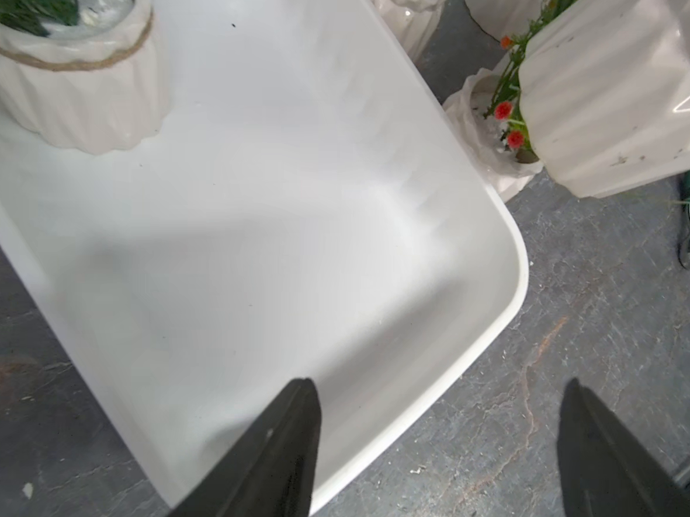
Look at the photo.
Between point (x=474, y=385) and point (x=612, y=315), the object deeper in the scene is point (x=612, y=315).
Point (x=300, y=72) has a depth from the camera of 31.5 cm.
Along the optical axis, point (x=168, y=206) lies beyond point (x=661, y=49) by 11.1 cm.
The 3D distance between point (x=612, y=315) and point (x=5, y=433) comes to 47.8 cm.
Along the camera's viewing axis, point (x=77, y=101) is 22.7 cm out.
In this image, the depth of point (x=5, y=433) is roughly 20.0 cm.
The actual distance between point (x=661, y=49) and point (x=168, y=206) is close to 27.8 cm.
